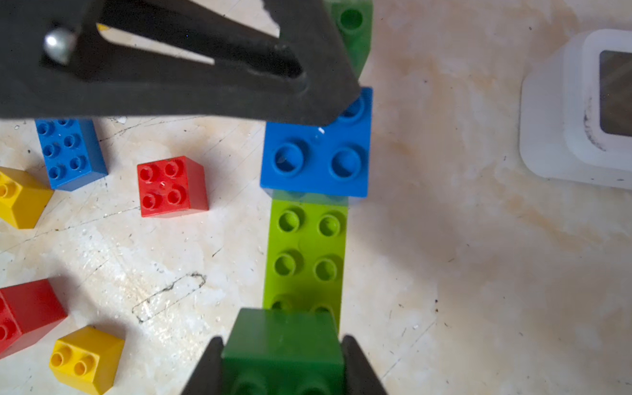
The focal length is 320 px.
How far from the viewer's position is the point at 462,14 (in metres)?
0.245

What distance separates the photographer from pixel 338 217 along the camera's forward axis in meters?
0.129

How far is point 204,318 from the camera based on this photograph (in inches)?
8.65

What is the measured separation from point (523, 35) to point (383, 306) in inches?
8.00

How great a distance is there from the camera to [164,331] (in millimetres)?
218

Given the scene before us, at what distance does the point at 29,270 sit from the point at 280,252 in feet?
0.724

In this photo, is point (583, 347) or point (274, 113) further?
point (583, 347)

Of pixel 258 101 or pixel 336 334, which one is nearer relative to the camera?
pixel 258 101

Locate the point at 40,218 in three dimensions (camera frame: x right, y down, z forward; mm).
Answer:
(-210, 16, 219)

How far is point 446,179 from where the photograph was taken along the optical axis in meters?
0.235

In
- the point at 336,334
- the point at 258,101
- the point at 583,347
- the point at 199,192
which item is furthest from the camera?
the point at 583,347

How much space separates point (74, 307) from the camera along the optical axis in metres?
0.216

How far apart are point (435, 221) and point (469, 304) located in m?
0.053

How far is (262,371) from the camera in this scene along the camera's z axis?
84 mm

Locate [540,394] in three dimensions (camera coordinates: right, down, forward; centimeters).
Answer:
(13.5, 11.2, 22.7)

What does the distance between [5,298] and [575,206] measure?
0.369 meters

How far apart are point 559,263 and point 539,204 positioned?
0.120 ft

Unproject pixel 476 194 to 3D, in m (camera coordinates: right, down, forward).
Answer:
(0.106, -0.003, 0.235)

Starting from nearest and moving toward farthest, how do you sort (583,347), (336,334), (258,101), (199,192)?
(258,101) → (336,334) → (199,192) → (583,347)

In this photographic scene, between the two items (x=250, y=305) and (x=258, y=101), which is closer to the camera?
(x=258, y=101)

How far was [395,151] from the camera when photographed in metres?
0.235

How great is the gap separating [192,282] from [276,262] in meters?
0.122

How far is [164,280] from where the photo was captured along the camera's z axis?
22.0 cm
